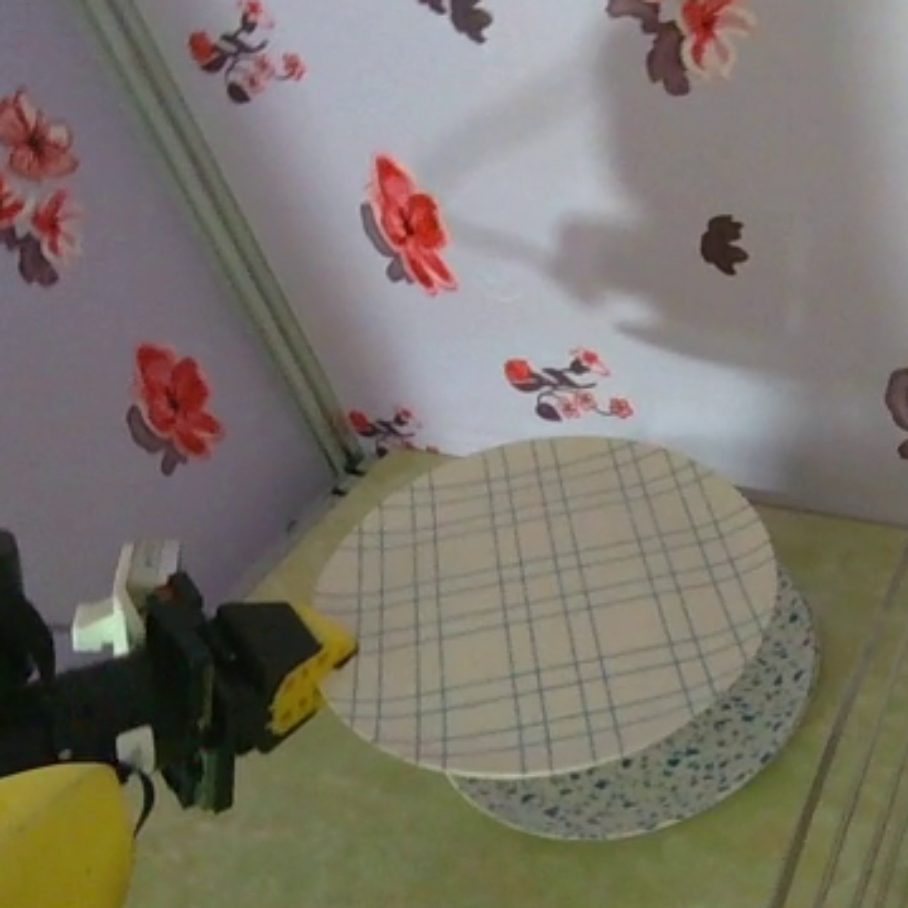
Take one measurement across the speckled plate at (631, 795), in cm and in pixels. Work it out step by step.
Actual span ≈ 20.5 cm
Opposite edges: (520, 828), (815, 648)
Span in the image = sqrt((815 - 520)^2 + (828 - 648)^2) = 346 px
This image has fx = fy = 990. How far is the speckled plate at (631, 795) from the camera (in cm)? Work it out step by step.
Distance = focal length * actual span / span in the image = 990 * 20.5 / 346 = 58.7 cm
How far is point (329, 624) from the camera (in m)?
0.51
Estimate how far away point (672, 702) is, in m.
0.46
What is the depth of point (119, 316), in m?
0.82
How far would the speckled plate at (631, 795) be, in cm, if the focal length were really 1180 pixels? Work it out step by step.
Distance = focal length * actual span / span in the image = 1180 * 20.5 / 346 = 69.9 cm
